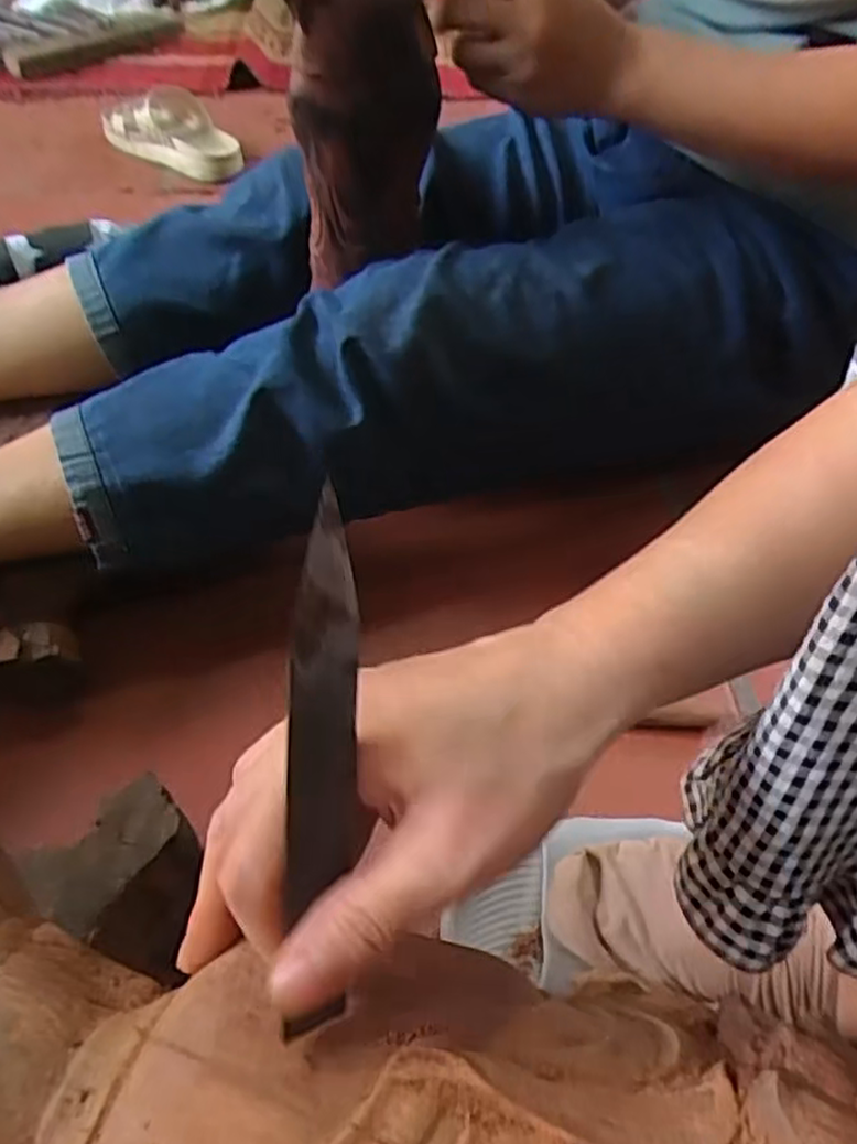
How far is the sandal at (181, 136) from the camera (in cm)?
99.9
